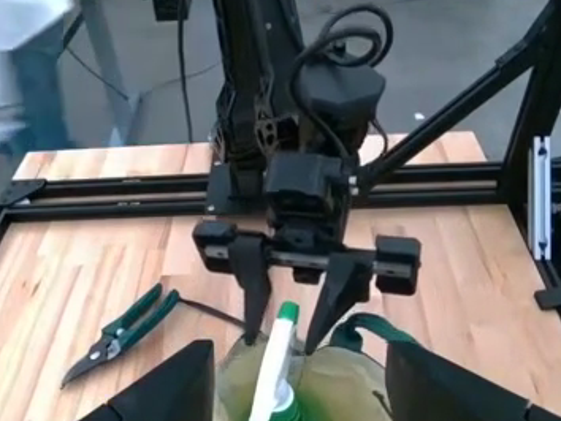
Query: The distance from the gripper fingertips to the white handle near (x=278, y=404) is what in metres? Leave out the unit.
Result: 0.279
